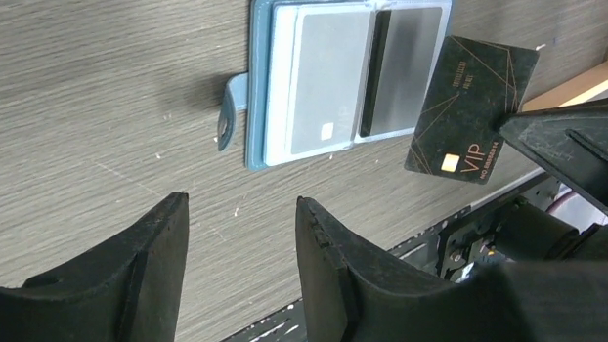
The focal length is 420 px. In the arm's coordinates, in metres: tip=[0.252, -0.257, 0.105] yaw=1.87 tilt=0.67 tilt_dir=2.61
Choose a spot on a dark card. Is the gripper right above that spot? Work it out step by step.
Dark card: at (484, 69)
Where the gripper would land: (154, 121)
Error right in the picture ≈ 0.174 m
Error up in the picture ≈ 0.020 m
Picture right, in the arm's axes = (cos(yaw), sin(yaw)) = (cos(1.87), sin(1.87)) = (-0.295, 0.956)
Picture up, in the arm's axes = (-sin(yaw), cos(yaw)) = (-0.956, -0.295)
Move = error right * picture right + error up * picture up = 0.174 * (-0.295, 0.956) + 0.020 * (-0.956, -0.295) = (-0.070, 0.160) m
Target = tip + move = (0.252, -0.257) + (-0.070, 0.160) = (0.182, -0.097) m
Length of the move = sqrt((-0.070)^2 + 0.160^2) = 0.175 m
Lined up (within 0.02 m)? 0.175 >= 0.02, so no
